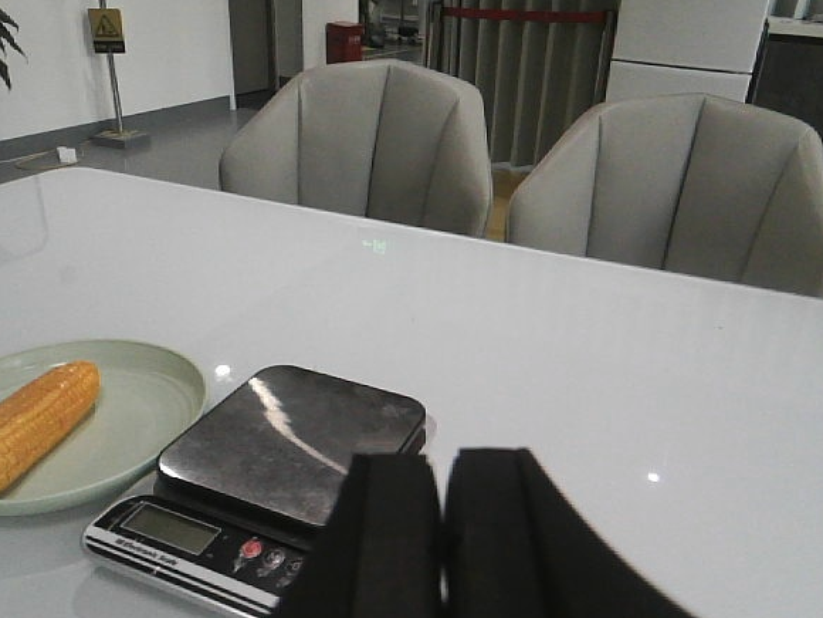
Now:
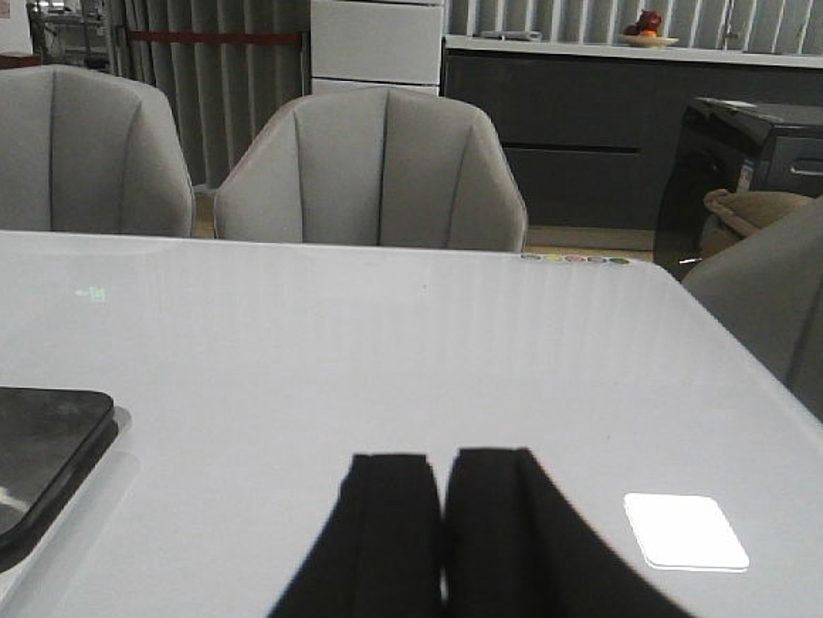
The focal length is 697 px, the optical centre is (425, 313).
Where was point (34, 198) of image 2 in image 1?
[357, 182]
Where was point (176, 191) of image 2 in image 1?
[478, 188]
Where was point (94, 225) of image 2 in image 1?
[401, 208]
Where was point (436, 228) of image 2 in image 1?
[734, 250]
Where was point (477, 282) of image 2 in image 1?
[780, 331]
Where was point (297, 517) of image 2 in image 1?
hidden
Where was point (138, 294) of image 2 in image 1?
[440, 294]
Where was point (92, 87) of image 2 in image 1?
[419, 83]
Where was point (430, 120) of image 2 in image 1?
[747, 135]
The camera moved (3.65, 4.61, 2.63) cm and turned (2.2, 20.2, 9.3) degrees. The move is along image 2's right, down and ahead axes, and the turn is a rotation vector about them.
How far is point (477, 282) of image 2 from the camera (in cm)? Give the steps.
Same point in image 1: (780, 331)
Lens distortion: small
Corrected for the turn = (780, 331) rotated by (-2.2, -20.2, -9.3) degrees = (510, 322)
Disparity in y = 322 - 282 = 40 px
Pixels from centre = 322 - 313 = 9 px
Depth = (focal length * move down - pixels from centre * move ahead) / disparity = (697 * 4.61 - 9 * 2.63) / 40 = (3213.17 - 23.67) / 40 = 3189.5 / 40 = 79.7 cm
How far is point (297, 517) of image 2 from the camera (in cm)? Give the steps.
Same point in image 1: hidden, so can't triangulate
Depth by eye: about 40.6 cm
